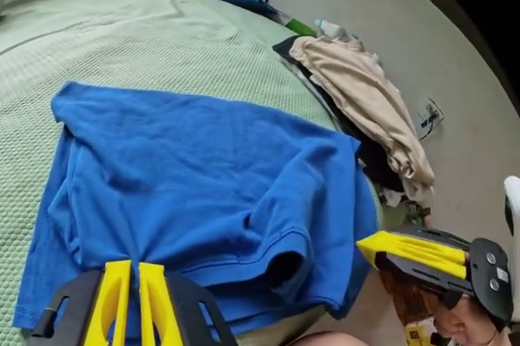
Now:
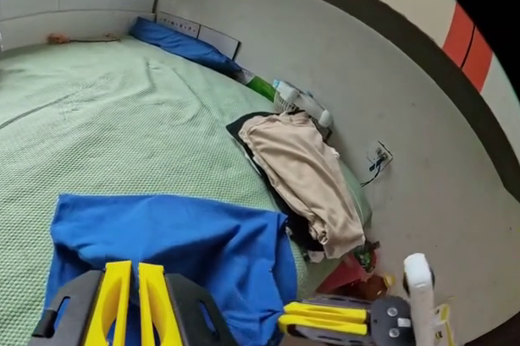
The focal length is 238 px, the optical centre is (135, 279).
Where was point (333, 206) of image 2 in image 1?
[411, 138]
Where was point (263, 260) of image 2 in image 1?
[340, 185]
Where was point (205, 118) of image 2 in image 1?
[247, 38]
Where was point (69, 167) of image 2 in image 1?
[81, 73]
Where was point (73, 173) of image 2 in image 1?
[86, 79]
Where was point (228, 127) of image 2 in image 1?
[275, 48]
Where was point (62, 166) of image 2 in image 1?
[72, 73]
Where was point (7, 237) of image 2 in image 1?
out of view
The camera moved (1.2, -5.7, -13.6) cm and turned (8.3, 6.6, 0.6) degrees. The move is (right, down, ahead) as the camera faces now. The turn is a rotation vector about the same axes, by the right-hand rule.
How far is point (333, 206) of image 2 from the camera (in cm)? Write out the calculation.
Match in image 1: (411, 138)
Lens distortion: too large to triangulate
Depth by eye ~ 40.3 cm
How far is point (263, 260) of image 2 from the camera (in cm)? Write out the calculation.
Match in image 1: (340, 185)
Lens distortion: too large to triangulate
Depth by eye ~ 42.0 cm
